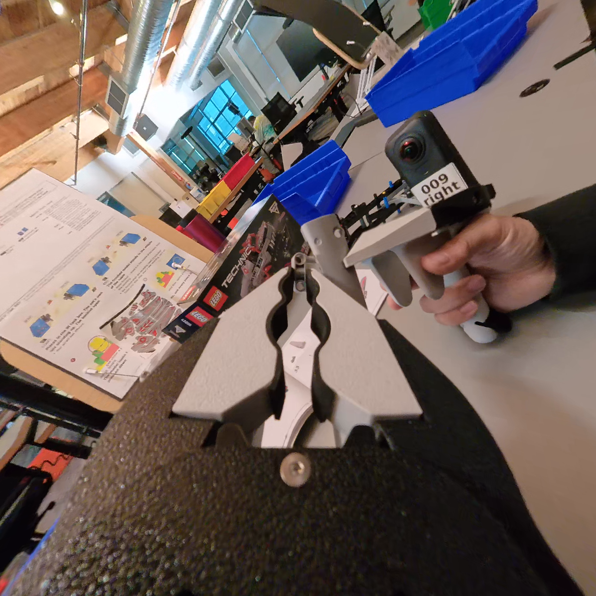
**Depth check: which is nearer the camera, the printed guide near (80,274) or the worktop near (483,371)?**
worktop

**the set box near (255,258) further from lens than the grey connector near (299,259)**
yes

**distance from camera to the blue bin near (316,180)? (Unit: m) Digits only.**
0.718

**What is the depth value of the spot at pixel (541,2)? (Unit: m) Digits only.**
0.590

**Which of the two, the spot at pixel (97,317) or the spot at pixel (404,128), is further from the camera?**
spot at pixel (97,317)

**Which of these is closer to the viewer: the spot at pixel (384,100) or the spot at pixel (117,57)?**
spot at pixel (384,100)

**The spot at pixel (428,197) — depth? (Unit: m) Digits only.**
0.242

